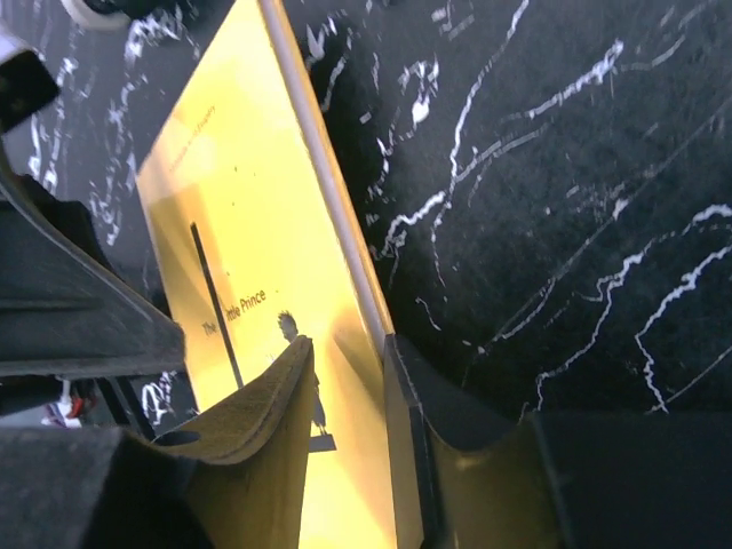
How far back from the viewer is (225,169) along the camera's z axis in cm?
19.7

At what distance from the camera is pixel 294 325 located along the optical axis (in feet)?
0.580

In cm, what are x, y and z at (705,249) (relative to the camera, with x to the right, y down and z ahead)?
(7.9, -0.6, 11.7)

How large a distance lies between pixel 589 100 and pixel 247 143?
0.114 m

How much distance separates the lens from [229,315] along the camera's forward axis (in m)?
0.214

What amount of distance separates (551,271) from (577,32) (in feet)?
0.206

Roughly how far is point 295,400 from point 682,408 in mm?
96

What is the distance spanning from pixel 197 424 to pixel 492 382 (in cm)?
10.4

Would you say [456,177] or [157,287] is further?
[157,287]

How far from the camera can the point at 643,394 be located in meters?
0.129

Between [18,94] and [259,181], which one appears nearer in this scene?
[259,181]

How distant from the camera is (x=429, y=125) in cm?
16.1

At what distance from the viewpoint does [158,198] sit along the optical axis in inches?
9.99

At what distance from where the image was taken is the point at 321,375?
0.553 ft

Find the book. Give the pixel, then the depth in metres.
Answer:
[247, 229], 0.191 metres

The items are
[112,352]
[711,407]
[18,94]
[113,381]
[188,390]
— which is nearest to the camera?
[711,407]

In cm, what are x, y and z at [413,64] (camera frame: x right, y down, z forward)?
(1.5, -6.8, 16.2)

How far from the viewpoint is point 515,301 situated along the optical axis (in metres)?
0.149
